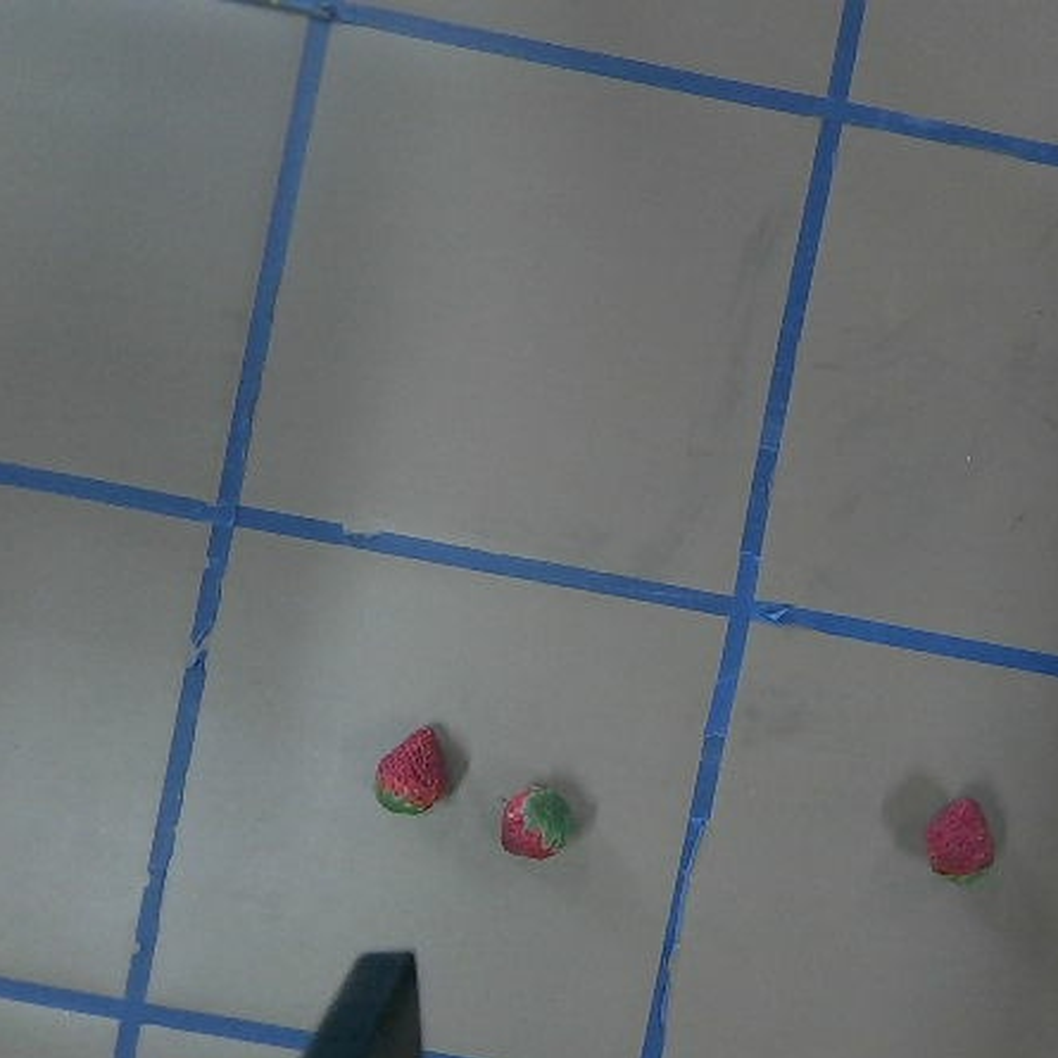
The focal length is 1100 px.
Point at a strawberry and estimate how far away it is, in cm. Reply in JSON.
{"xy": [410, 773], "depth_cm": 50.0}
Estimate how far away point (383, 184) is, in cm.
51.0
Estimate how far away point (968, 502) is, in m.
0.524
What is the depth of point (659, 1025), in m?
0.524
